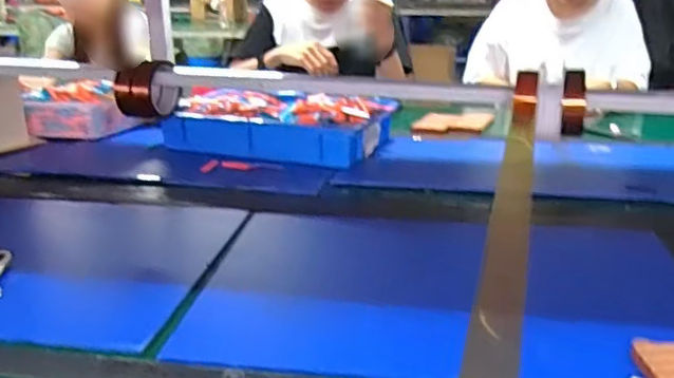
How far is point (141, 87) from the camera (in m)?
1.065
